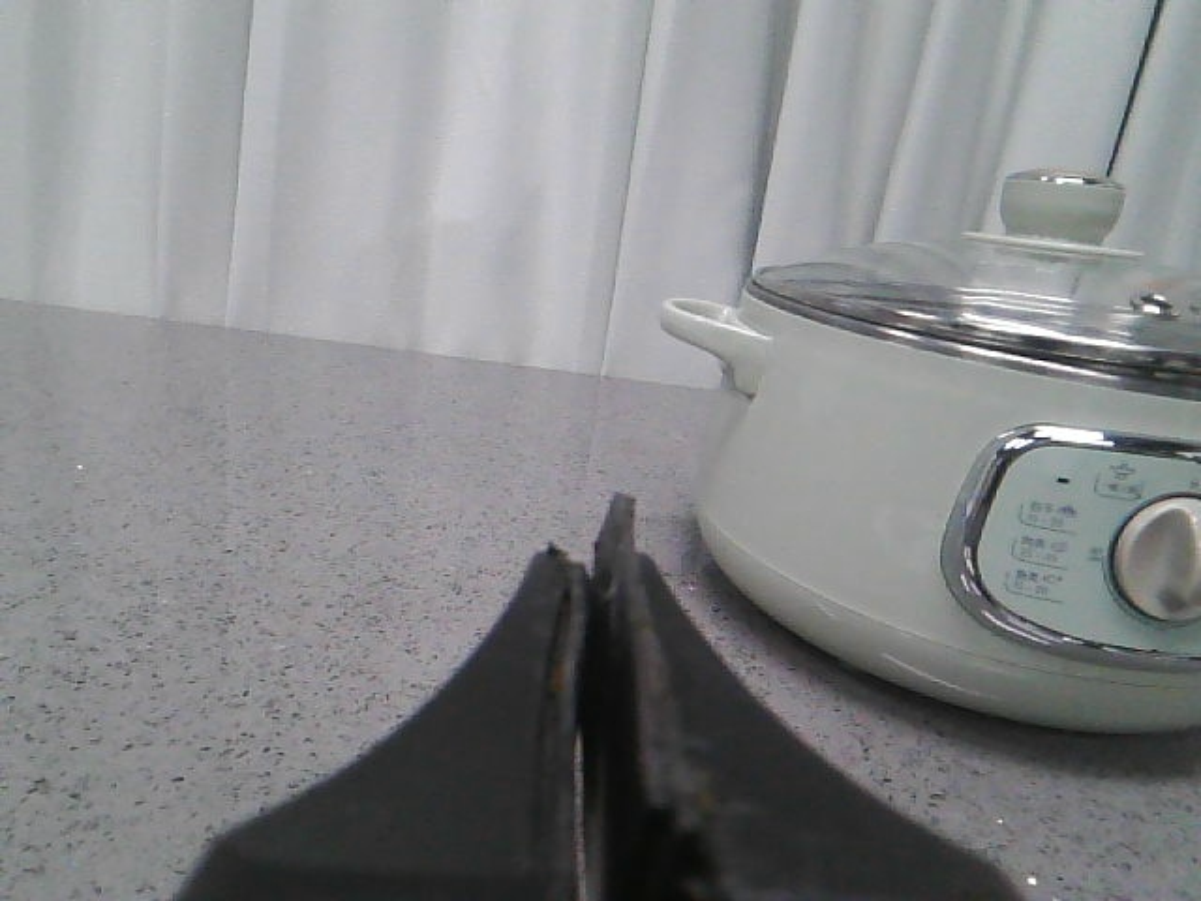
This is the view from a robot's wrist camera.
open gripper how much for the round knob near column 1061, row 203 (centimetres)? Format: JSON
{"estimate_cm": 2.7}
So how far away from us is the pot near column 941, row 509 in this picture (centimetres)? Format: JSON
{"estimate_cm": 30.3}
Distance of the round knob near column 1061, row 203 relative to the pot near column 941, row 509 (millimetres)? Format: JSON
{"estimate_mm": 147}
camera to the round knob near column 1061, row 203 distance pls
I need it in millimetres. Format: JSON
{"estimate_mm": 365}
